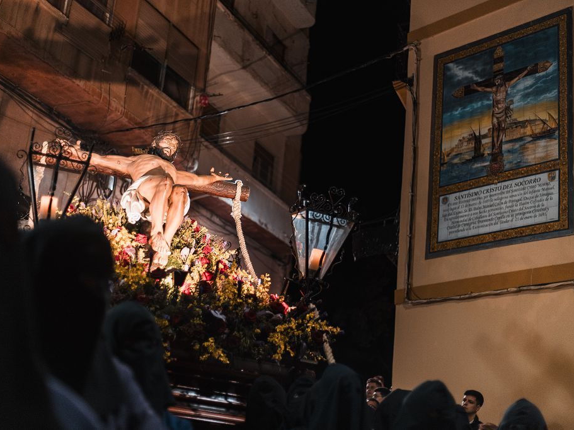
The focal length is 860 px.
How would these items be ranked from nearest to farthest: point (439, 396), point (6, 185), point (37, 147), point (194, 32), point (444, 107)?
1. point (6, 185)
2. point (439, 396)
3. point (37, 147)
4. point (444, 107)
5. point (194, 32)

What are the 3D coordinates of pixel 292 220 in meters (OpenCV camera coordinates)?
(0.05, 0.04, 6.88)

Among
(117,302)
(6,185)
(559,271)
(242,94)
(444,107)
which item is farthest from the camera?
(242,94)

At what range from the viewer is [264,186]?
1873cm

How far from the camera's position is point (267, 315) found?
199 inches

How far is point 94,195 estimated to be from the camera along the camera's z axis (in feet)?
43.7

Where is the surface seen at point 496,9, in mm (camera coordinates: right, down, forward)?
(2864, -2812, 11714)

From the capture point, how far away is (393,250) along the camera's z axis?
545 inches

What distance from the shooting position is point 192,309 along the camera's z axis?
471 centimetres

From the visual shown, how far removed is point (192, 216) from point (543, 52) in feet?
25.5

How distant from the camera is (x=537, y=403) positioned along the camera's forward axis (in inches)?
379

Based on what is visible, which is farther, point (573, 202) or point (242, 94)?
point (242, 94)

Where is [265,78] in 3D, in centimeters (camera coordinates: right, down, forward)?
(-47, -302, 1894)

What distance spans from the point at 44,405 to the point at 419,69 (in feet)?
38.5

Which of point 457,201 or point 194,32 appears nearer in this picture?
point 457,201

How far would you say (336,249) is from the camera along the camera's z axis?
265 inches

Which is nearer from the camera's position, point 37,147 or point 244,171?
point 37,147

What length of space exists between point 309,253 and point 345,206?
132 cm

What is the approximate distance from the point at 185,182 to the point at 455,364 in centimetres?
414

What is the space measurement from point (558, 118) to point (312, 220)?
5044mm

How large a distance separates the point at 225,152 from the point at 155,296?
1309 centimetres

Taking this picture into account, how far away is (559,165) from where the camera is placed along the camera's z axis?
1022 cm

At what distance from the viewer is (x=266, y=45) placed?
19046 millimetres
